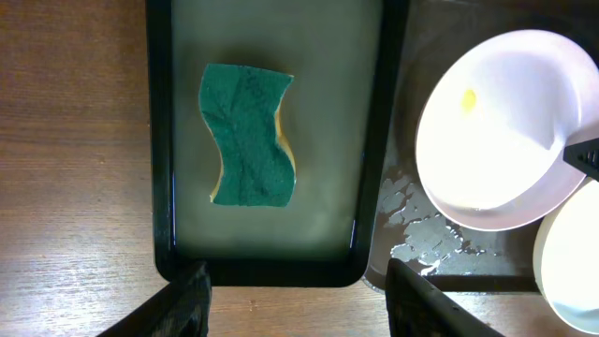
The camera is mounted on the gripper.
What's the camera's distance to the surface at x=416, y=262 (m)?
0.328
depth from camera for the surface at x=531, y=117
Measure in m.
0.298
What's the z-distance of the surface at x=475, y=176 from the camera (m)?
0.308
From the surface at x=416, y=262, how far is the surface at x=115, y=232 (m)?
0.307
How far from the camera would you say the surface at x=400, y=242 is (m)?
0.320
